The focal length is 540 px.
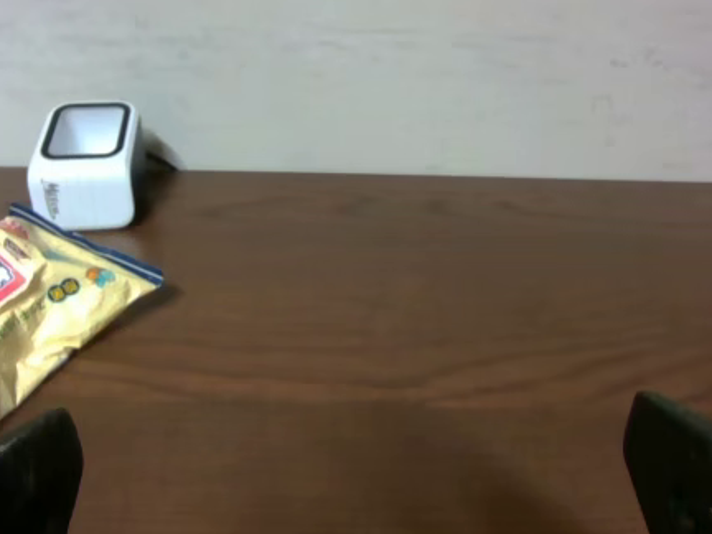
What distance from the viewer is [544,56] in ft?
1.819

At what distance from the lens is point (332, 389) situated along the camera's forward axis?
0.331m

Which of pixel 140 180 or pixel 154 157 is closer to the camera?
pixel 140 180

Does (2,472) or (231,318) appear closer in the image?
(2,472)

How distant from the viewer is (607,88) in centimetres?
57.4

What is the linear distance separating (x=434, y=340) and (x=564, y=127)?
350mm

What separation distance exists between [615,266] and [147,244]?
1.343 ft

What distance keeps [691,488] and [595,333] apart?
1.086 feet

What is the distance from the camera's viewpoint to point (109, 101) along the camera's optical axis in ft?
1.846

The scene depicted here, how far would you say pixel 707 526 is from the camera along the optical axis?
82mm

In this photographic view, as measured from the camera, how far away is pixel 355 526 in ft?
0.844

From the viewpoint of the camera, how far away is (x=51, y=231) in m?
0.368

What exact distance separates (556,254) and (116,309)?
36.5 cm

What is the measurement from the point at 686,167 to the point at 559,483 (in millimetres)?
497

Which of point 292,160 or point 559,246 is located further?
point 292,160

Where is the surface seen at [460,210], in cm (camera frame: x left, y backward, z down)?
(-10.6, -54.9, -5.8)

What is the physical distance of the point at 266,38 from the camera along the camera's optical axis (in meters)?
0.533

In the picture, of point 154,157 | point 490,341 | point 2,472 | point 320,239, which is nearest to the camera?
point 2,472

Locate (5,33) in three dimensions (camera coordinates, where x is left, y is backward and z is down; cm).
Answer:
(35.6, -52.5, -23.7)

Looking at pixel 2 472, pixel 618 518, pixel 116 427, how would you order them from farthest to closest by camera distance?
pixel 116 427 > pixel 618 518 > pixel 2 472

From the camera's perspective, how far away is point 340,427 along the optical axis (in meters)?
0.307

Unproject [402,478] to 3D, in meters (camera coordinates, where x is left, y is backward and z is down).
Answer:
(-0.024, -0.281, 0.110)

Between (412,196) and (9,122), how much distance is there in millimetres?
451
